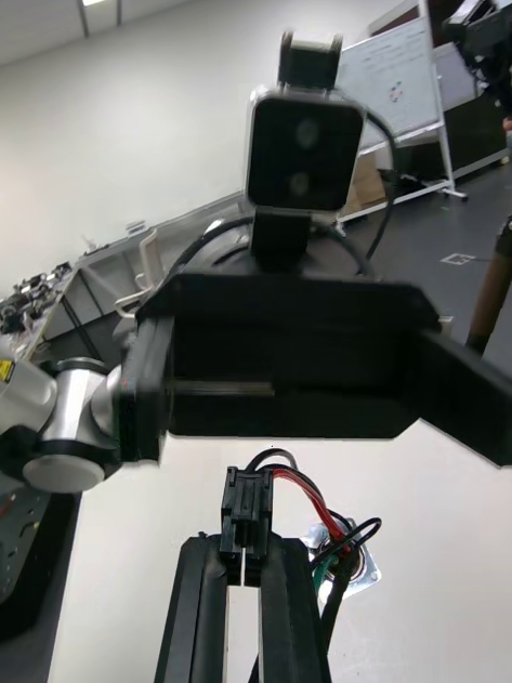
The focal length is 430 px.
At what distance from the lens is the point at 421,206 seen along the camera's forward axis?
4780mm

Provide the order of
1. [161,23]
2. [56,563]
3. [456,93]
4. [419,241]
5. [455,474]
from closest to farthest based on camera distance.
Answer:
[455,474] < [56,563] < [419,241] < [161,23] < [456,93]

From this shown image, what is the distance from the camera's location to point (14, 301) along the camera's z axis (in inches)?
137.00

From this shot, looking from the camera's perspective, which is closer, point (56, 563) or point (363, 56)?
point (56, 563)

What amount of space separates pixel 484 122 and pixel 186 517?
5237mm

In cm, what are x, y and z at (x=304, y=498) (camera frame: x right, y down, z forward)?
(8.0, 25.8, 69.7)

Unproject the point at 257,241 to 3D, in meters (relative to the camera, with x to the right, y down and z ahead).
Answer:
(0.000, -0.047, 0.200)

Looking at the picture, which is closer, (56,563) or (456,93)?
(56,563)

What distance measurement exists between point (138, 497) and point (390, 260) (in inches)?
129.90

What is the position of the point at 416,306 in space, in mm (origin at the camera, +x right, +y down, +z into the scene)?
(60, -13, 161)

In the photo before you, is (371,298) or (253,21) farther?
(253,21)

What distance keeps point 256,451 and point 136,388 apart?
771mm

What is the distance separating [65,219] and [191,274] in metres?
4.775

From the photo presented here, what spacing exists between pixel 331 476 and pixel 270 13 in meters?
4.949

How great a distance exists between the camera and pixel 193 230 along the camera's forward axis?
14.936 feet

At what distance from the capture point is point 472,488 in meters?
0.610

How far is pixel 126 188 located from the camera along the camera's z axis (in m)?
4.371

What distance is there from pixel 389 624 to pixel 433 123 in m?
4.860

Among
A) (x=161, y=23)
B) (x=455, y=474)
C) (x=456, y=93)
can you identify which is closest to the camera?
(x=455, y=474)

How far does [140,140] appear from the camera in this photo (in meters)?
4.266

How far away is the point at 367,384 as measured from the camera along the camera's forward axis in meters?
0.168

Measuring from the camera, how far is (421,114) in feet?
13.974

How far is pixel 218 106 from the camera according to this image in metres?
4.336
